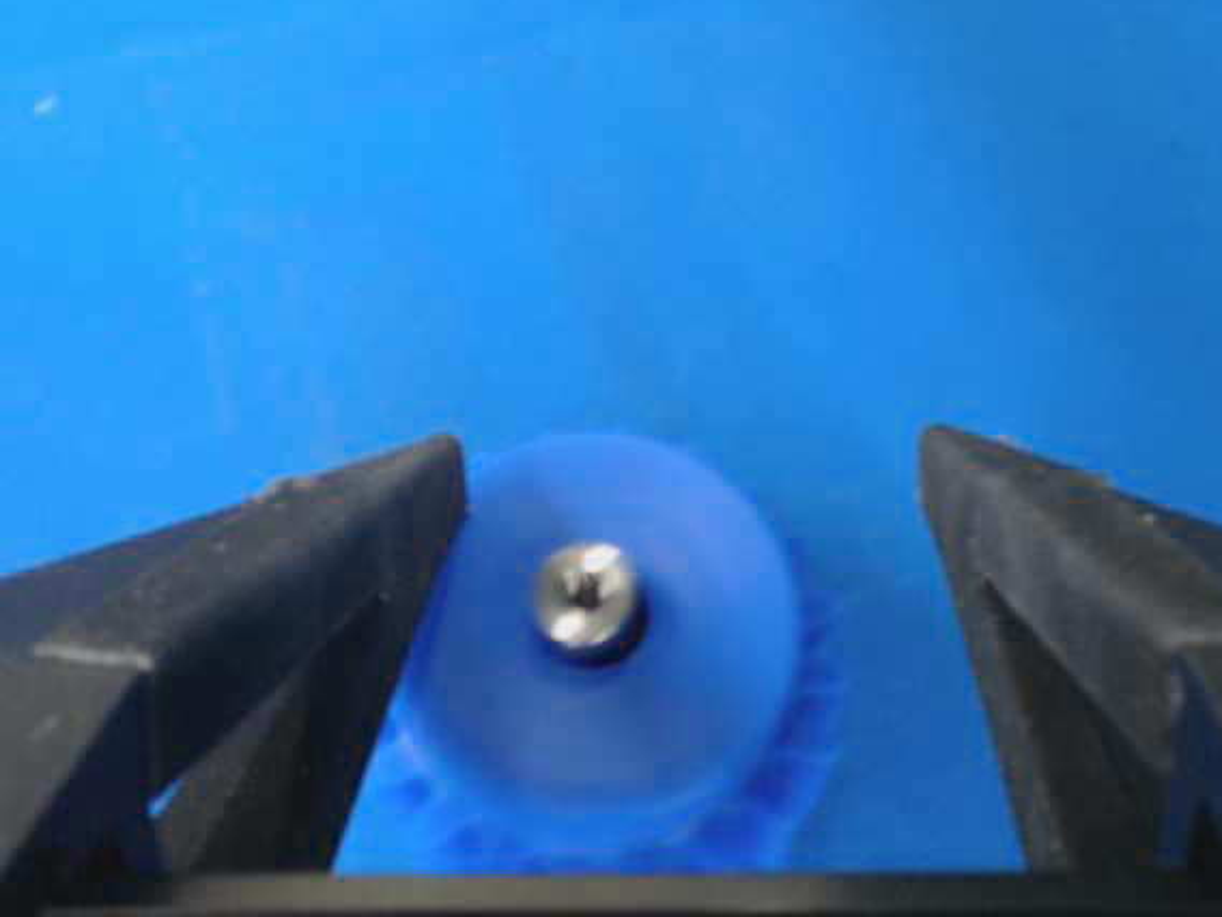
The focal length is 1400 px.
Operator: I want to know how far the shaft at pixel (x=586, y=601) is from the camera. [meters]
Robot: 0.156 meters
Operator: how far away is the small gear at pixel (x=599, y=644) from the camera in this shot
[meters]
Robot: 0.154 meters
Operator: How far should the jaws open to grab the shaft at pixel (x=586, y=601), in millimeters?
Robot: 12 millimeters
